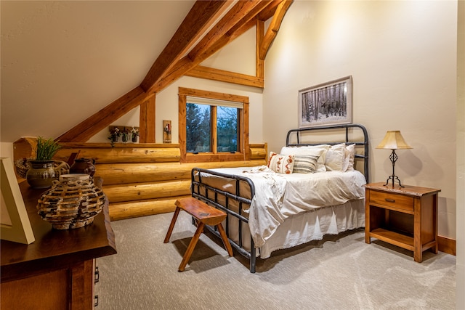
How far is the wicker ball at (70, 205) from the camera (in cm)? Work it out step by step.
Edge pixels: (37, 201), (105, 201)
Actual size ≈ 21.6 cm
Size in pixels = 105 - 37 = 68 px
Focal length ≈ 230 px
Distance = focal length × actual size / size in pixels = 230 × 21.6 / 68 = 73.1 cm
